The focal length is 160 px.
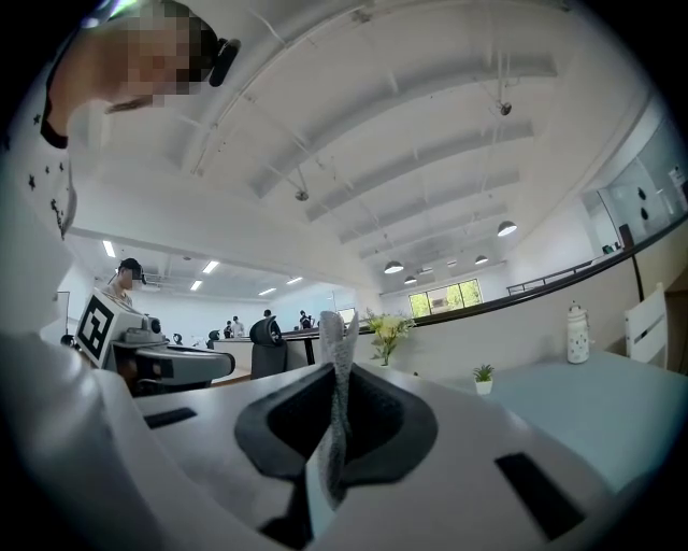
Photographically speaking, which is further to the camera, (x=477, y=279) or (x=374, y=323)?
(x=477, y=279)

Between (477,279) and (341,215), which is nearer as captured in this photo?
(341,215)

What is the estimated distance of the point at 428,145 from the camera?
7.299 feet

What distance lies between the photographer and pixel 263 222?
8.782ft

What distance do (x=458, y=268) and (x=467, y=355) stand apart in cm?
577.0

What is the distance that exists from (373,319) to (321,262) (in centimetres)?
345.0

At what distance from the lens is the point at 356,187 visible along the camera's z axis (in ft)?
10.335

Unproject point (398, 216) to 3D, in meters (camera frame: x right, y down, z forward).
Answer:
(1.460, -1.717, 4.079)

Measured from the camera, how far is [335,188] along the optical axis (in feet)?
10.131

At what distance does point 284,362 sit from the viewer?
28.02 inches

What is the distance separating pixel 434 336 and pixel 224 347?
1964mm

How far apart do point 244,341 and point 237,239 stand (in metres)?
1.737

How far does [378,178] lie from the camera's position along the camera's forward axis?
2916 millimetres

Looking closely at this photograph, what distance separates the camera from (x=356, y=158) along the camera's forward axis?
245.4cm

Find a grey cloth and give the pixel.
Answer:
[335,420]

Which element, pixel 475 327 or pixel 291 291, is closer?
pixel 475 327

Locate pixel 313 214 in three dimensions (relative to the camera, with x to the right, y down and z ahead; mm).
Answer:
(-741, -1567, 3657)

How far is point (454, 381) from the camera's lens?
0.479 m
